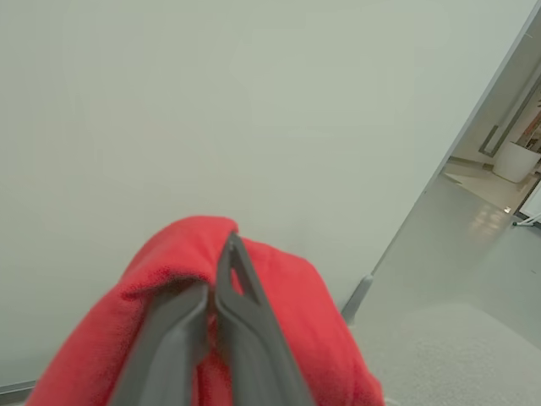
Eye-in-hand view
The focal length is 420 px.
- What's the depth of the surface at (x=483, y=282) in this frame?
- 228 centimetres
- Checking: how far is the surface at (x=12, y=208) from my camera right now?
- 48 centimetres
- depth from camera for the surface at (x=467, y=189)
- 394 centimetres
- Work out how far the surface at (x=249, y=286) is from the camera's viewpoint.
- 9 centimetres
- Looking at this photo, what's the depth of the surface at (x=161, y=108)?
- 54 centimetres
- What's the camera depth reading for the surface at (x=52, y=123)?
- 46 centimetres
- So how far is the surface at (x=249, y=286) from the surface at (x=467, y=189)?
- 421 centimetres
